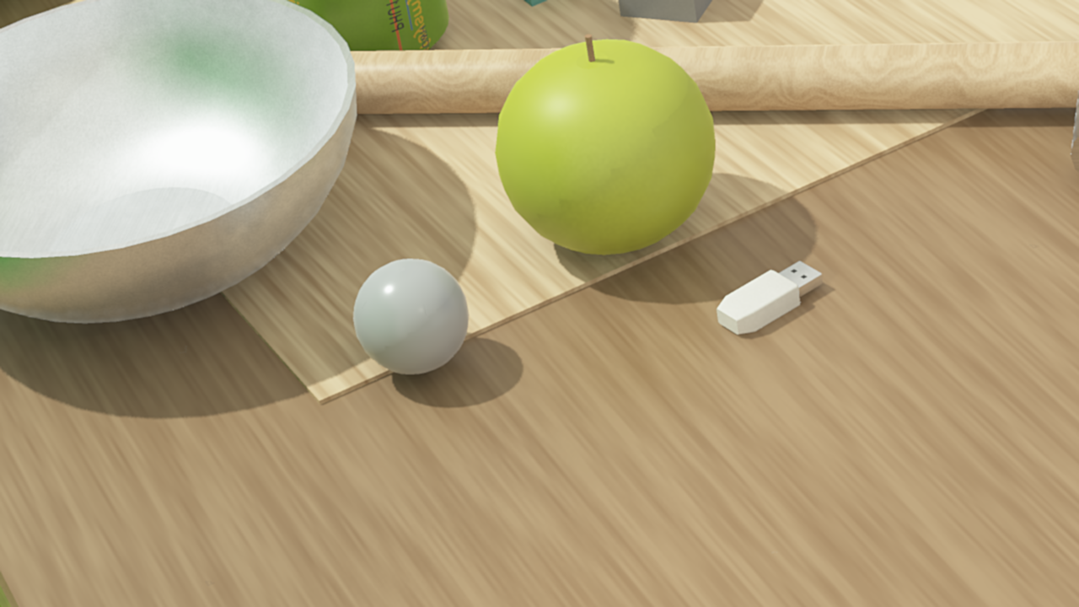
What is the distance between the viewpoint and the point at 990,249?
3.510ft

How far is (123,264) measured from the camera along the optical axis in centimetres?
104.0

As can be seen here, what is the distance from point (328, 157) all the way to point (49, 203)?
0.149 m

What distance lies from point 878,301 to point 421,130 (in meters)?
0.223

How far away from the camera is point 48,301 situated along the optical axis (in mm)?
1057

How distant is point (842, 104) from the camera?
3.751 feet

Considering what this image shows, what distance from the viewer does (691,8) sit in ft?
4.004

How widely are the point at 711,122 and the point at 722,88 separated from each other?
7.2cm

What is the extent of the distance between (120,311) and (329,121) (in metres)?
0.124

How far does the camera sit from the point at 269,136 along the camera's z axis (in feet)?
3.834

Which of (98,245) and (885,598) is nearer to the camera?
(885,598)

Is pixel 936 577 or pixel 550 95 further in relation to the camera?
pixel 550 95

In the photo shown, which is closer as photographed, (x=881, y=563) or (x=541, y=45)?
(x=881, y=563)

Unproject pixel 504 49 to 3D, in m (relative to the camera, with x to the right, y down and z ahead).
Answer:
(-0.014, -0.104, 1.229)

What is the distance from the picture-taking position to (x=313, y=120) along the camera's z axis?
1152mm

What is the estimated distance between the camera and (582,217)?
1061mm

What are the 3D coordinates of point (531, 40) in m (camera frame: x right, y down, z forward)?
(-0.003, -0.108, 1.232)

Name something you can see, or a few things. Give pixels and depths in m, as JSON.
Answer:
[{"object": "bowl", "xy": [162, 149], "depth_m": 1.185}]
